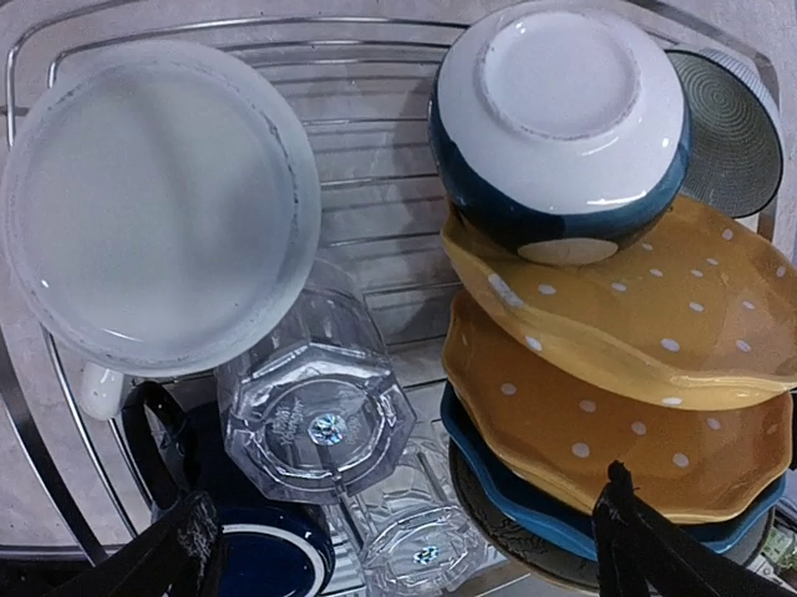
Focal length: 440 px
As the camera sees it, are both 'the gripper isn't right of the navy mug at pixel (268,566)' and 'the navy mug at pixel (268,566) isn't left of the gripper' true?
No.
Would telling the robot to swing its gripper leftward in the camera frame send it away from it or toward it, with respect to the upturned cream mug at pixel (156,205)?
Toward it.
